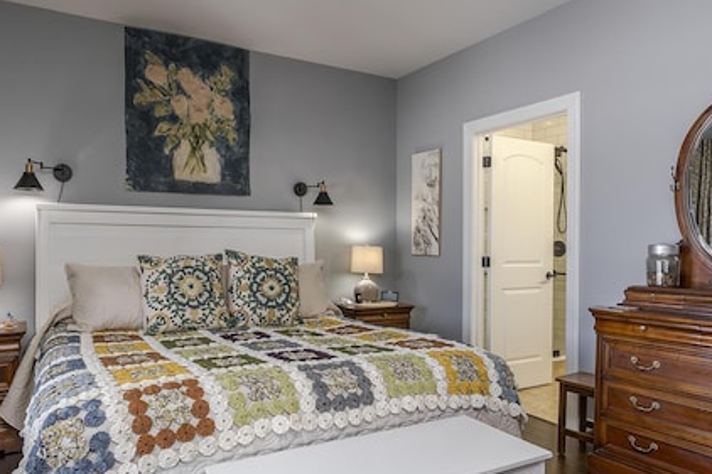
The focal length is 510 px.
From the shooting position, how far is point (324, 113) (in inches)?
174

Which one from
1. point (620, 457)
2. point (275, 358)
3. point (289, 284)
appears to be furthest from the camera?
point (289, 284)

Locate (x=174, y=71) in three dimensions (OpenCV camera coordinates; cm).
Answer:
(-134, -122, 363)

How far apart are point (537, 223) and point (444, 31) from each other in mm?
1808

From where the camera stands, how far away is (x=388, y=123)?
4.82m

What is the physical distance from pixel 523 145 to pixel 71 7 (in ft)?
11.7

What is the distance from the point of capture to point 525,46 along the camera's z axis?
3.70 meters

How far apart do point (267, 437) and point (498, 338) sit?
9.15 ft

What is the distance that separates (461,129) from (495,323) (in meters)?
1.55

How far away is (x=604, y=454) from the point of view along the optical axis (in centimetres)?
272

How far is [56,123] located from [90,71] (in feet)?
1.44

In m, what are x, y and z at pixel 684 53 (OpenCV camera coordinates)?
(1.68, -0.96, 2.91)

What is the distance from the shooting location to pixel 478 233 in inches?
163

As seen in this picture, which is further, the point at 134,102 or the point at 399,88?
the point at 399,88

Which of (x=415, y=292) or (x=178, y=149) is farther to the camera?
(x=415, y=292)

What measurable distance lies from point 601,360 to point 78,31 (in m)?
3.76

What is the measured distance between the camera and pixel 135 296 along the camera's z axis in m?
2.76

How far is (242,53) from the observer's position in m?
3.94

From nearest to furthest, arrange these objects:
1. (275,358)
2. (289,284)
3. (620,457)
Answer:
(275,358) < (620,457) < (289,284)

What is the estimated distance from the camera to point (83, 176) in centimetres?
330

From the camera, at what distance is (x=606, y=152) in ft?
10.7

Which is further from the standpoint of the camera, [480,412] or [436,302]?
[436,302]

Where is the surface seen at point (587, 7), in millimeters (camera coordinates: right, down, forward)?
(1390, -1402, 3338)
